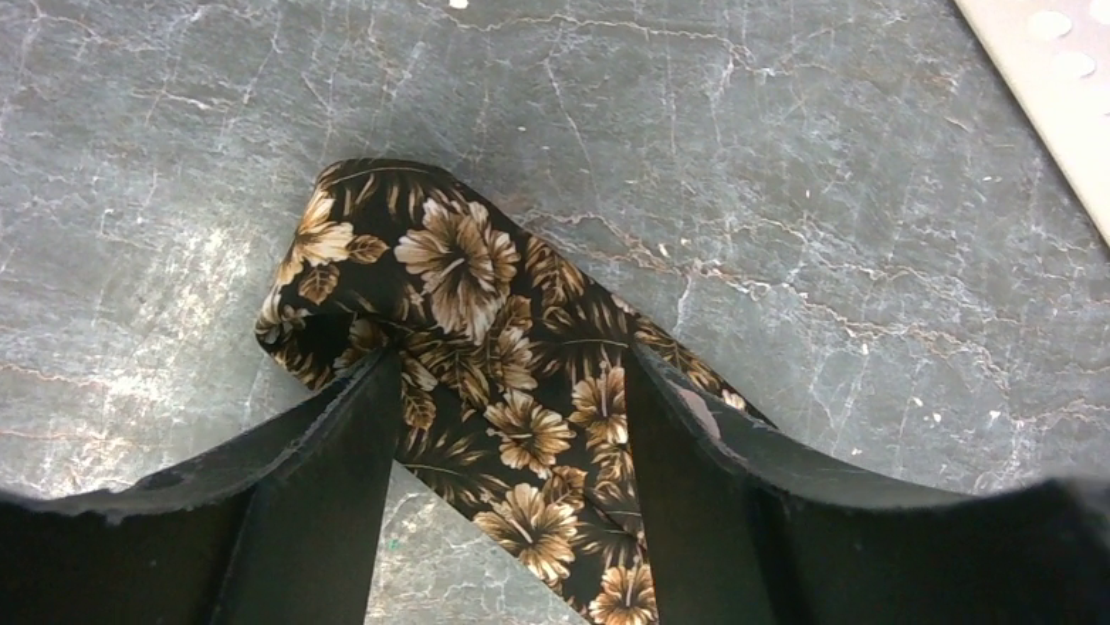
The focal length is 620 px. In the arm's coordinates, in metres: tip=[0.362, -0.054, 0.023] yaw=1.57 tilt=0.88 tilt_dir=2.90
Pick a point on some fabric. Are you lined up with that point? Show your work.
Fabric: pixel (413, 273)
Where the gripper would land if lowered vertically: (509, 362)
Error right in the picture ≈ -0.024 m
Error up in the picture ≈ 0.022 m
Picture right, in the arm's axes = (cos(yaw), sin(yaw)) = (cos(1.57), sin(1.57)) = (0.001, 1.000)
Picture up, in the arm's axes = (-sin(yaw), cos(yaw)) = (-1.000, 0.001)
Move = error right × picture right + error up × picture up = -0.024 × (0.001, 1.000) + 0.022 × (-1.000, 0.001) = (-0.022, -0.024) m
Goal = tip + move = (0.362, -0.054) + (-0.022, -0.024) = (0.340, -0.078) m
Length of the move = √((-0.022)² + (-0.024)²) = 0.033 m
Lined up (within 0.02 m)? 0.033 ≥ 0.02, so no
